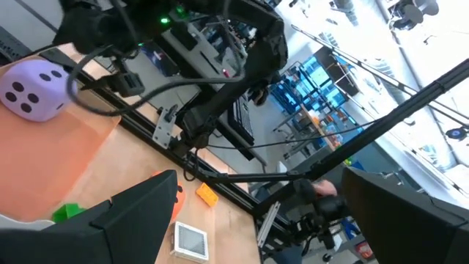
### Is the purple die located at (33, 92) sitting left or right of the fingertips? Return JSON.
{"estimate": "left"}

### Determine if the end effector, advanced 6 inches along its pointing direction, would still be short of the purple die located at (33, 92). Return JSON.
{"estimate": true}

